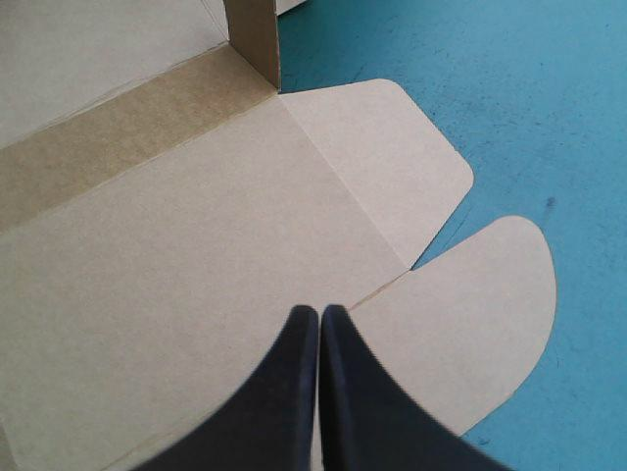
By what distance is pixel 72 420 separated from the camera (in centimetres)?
29.2

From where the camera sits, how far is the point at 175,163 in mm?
378

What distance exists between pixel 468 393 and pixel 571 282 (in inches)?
4.50

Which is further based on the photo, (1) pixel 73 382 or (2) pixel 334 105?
(2) pixel 334 105

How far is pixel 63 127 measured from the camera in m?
0.393

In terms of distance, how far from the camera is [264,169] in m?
0.377

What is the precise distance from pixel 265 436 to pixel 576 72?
47.3 cm

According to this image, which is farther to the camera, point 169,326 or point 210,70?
point 210,70

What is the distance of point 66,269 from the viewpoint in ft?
1.098

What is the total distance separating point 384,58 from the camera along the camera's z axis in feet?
1.480

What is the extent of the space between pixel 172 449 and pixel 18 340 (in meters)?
0.307

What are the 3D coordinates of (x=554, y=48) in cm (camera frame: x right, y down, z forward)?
(22.5, -15.2, 45.5)

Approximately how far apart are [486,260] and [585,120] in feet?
0.547

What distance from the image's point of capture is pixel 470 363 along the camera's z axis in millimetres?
316

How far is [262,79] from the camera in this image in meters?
0.421

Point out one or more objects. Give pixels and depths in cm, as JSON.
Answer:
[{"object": "lid panel", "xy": [177, 276], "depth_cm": 33.3}]

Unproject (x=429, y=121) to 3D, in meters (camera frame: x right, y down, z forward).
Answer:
(0.100, -0.078, 0.416)
